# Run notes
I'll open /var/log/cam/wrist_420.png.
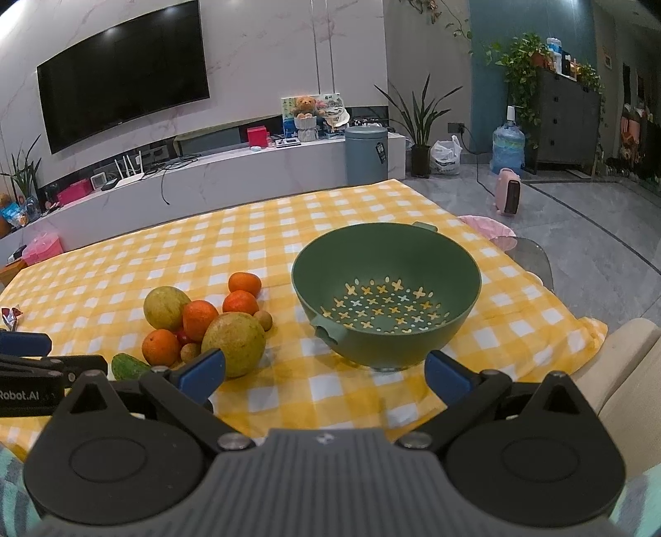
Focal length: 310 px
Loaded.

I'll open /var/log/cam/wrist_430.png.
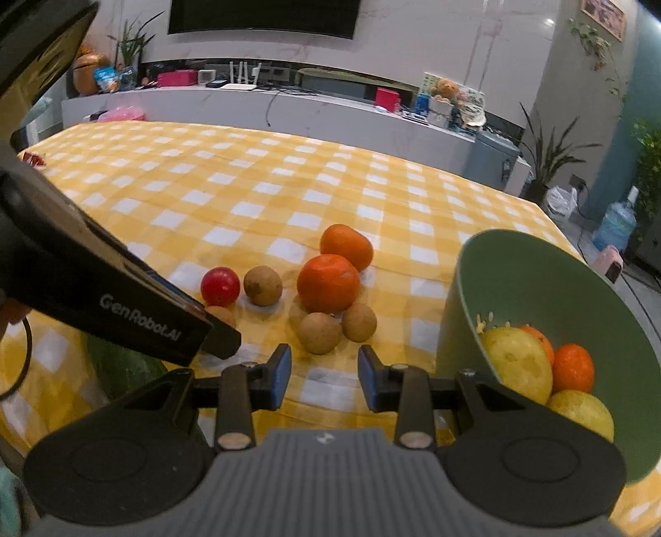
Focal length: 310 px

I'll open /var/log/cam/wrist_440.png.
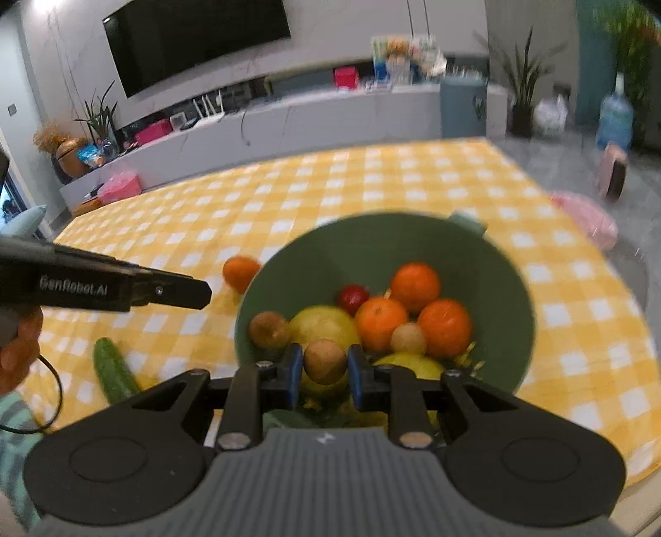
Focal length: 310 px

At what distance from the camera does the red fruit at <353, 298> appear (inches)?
It's 10.5 inches away.
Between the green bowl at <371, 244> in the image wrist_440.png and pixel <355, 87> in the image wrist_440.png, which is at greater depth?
I think pixel <355, 87> in the image wrist_440.png.
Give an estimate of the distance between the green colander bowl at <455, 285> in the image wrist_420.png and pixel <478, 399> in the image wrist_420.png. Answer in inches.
Looks like 11.1 inches.
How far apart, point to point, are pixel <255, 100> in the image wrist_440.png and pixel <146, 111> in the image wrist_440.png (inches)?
It's about 34.7 inches.
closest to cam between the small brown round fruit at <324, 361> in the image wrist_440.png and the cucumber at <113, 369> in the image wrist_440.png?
It's the small brown round fruit.
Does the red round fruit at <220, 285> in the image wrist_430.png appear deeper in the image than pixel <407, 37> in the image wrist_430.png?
No.
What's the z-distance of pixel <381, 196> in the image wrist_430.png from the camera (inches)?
Close to 15.4 inches.
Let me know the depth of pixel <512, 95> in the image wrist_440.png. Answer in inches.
The depth is 57.5 inches.
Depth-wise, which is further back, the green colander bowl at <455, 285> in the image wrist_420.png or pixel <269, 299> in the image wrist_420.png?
Looks like pixel <269, 299> in the image wrist_420.png.
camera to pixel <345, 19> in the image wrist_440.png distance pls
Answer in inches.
52.3 inches.
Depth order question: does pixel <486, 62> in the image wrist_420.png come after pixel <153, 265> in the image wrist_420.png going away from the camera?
Yes.
